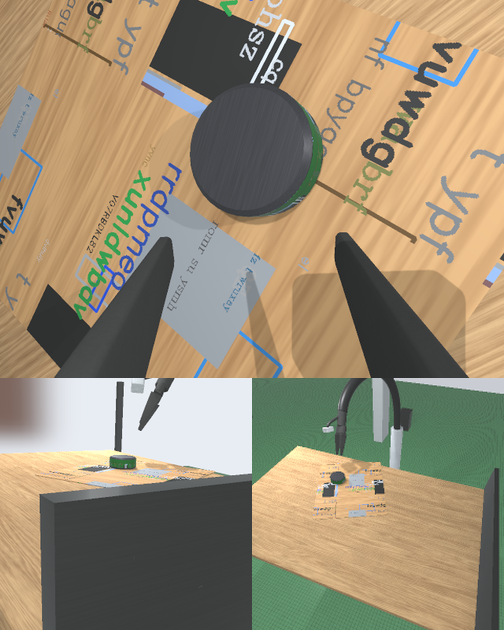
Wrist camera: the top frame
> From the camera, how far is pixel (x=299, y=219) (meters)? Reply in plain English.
The distance between the lens and pixel (x=299, y=219) is 0.251 meters.
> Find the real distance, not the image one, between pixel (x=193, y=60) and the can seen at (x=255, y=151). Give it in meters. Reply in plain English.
Between pixel (x=193, y=60) and the can seen at (x=255, y=151), the distance is 0.112 meters.
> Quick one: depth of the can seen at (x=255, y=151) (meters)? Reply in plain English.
Relative to the camera, the can seen at (x=255, y=151) sits at a depth of 0.228 meters.
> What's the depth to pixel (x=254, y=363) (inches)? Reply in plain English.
The depth of pixel (x=254, y=363) is 10.2 inches.
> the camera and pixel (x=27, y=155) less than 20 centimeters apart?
No
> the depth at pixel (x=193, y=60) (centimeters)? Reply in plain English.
Along the camera's viewing axis, pixel (x=193, y=60) is 29.2 centimeters out.
